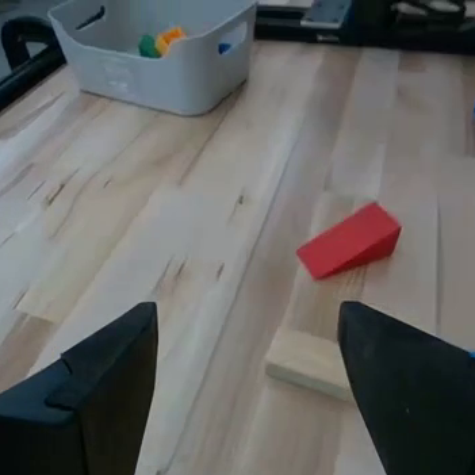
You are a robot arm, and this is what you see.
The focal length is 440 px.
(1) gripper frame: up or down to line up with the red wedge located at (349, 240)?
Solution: down
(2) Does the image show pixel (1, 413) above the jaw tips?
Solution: no
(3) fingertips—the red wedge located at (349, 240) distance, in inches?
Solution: 8.0
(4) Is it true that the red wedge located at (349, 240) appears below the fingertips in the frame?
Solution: no
